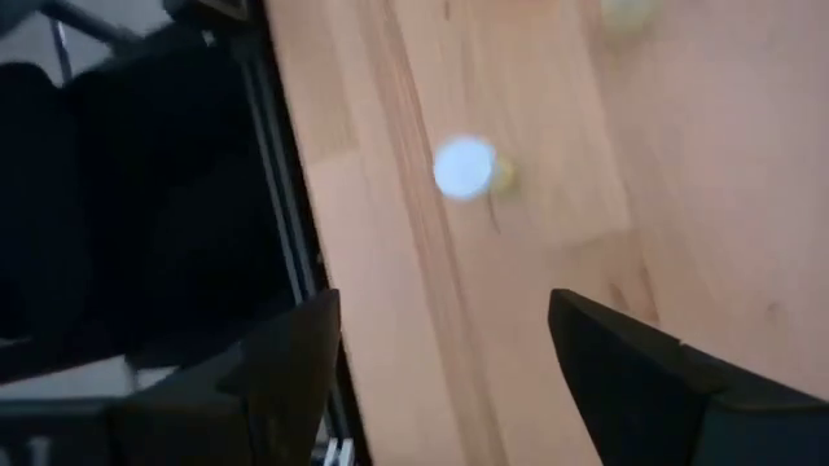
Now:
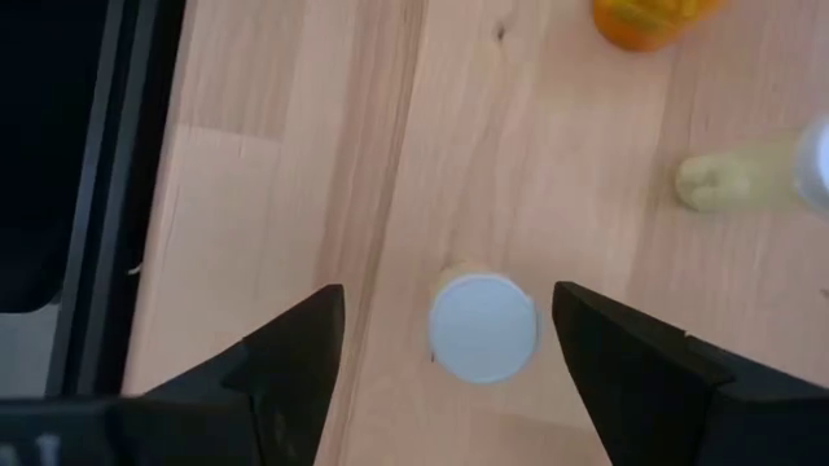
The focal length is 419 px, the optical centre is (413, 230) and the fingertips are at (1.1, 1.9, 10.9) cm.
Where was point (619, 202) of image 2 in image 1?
[571, 60]
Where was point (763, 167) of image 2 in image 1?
out of view
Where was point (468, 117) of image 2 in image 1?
[450, 69]
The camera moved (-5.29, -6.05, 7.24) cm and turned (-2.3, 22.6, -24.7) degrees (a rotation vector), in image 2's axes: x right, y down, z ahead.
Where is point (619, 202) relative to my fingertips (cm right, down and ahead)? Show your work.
Same point in image 1: (571, 60)
Lens distortion: small
With the camera's turn undone = (571, 60) rotated by (2.3, -22.6, 24.7) degrees = (459, 99)
Shift in x = 459 − 619 = -160 px
Pixels from centre = 459 − 413 = 46 px
Depth = (focal length × move right − pixels from centre × move ahead) / shift = (419 × (-5.29) − 46 × 7.24) / (-160) = (-2216.51 − 333.04) / (-160) = -2549.55 / (-160) = 15.9 cm
Right of the camera = (x − centre x) × depth / focal length = (619 − 413) × 15.9 / 419 = 7.8 cm
Down from the camera = (y − centre y) × depth / focal length = (202 − 230) × 15.9 / 419 = -1.1 cm
From the fingertips = (right, down, depth) − fingertips = (7.8, -1.1, 15.9) − (1.1, 1.9, 10.9) = (6.7, -3.0, 5.0) cm
Between the fingers? no
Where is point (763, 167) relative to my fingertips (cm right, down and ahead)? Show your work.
Same point in image 1: out of view, so can't triangulate
Depth ≈ 11.3 cm
Right of the camera ≈ 9.6 cm
Down from the camera ≈ -1.7 cm
From the fingertips = (right, down, depth) − fingertips = (9.6, -1.7, 11.3) − (1.1, 1.9, 10.9) = (8.5, -3.6, 0.4) cm
Between the fingers? no
